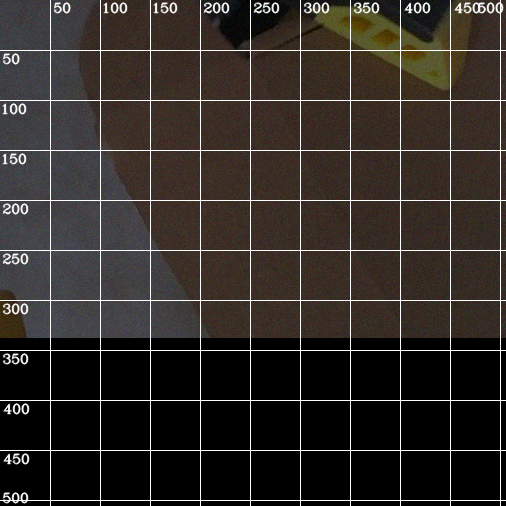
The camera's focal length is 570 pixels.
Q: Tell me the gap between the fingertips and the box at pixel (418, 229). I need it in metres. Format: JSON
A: {"value_m": 0.096}
